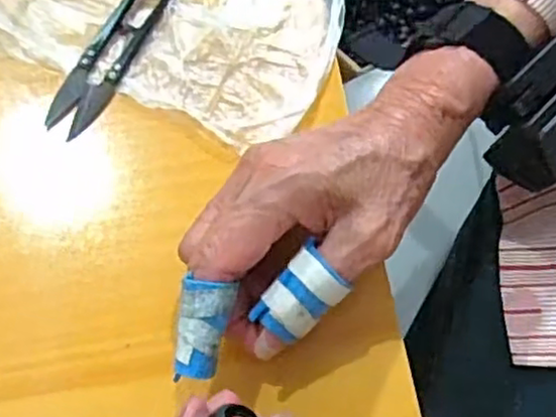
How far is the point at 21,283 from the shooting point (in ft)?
1.009

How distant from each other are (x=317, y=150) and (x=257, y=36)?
10.7 cm

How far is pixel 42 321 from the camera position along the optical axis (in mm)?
303

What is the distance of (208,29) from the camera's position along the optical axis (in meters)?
0.348

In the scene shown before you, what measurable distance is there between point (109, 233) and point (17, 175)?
0.052 meters

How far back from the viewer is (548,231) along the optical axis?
0.332 meters

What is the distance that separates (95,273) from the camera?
1.024 feet

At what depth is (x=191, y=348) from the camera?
256mm

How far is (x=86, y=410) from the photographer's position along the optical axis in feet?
0.963

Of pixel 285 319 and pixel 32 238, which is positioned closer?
pixel 285 319

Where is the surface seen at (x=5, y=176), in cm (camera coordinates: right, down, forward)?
(-12.8, -1.5, 32.3)

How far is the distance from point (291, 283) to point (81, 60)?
0.162 m

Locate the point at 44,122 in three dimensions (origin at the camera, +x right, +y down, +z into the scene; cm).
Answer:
(-11.2, -4.1, 33.3)

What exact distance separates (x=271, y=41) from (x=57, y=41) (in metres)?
0.106

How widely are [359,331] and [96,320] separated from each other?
119 millimetres

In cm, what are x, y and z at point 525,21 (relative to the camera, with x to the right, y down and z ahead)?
(10.3, -7.8, 29.7)

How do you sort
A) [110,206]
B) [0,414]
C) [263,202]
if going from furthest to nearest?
[110,206] → [0,414] → [263,202]

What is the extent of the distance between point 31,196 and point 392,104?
6.66 inches

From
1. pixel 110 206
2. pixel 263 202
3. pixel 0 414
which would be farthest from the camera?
pixel 110 206

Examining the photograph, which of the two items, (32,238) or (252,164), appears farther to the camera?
(32,238)

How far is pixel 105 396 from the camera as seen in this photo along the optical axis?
296mm

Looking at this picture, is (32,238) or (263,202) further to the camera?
(32,238)

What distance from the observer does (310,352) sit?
312 millimetres
